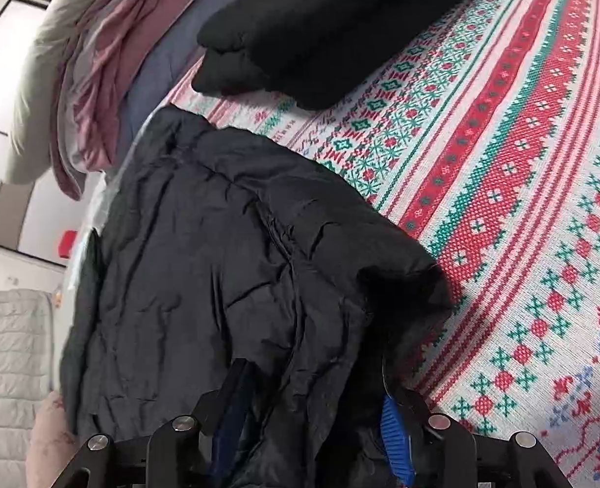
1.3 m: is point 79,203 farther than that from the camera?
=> Yes.
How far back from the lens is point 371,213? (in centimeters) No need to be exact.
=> About 12 cm.
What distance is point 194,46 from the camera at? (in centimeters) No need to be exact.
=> About 55 cm.
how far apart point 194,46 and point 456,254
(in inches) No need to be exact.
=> About 28 in.
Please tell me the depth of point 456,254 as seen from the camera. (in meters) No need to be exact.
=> About 0.11 m.
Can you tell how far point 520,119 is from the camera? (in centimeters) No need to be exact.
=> About 10 cm.
